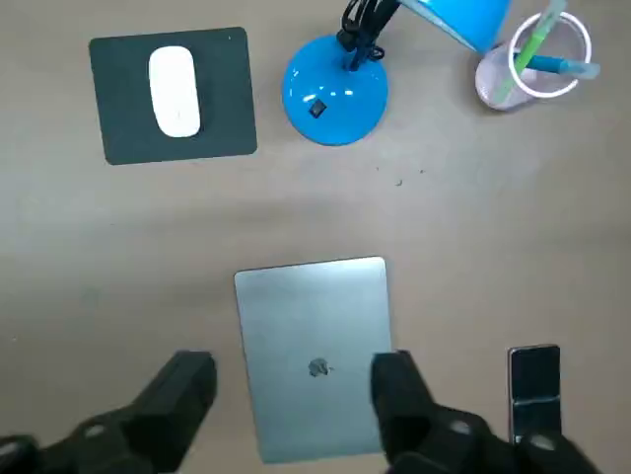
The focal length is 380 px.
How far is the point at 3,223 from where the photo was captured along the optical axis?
1.745 ft

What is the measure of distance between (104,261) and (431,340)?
48.6 centimetres

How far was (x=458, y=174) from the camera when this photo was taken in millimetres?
524

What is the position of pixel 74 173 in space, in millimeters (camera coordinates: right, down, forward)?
(-337, -94, 522)

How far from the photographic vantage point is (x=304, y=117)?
50.2cm

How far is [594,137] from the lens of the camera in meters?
0.52

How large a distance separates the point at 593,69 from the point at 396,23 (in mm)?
235

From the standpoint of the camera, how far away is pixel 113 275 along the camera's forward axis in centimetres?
54.3

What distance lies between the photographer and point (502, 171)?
0.52m

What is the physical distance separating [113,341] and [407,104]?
21.17 inches

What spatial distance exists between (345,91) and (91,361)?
534mm

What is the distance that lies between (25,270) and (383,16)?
1.884 ft

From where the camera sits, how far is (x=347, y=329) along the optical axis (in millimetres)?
555

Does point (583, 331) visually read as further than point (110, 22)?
Yes

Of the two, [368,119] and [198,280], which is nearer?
[368,119]

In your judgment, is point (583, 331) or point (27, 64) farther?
point (583, 331)

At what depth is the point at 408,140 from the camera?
1.697 ft

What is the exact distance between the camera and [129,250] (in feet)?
1.77

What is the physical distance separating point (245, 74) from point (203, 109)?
7.3cm

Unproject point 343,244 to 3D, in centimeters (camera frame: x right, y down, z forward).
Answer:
(3.5, 0.5, 53.8)

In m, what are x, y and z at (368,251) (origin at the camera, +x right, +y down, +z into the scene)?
(0.070, 0.014, 0.539)
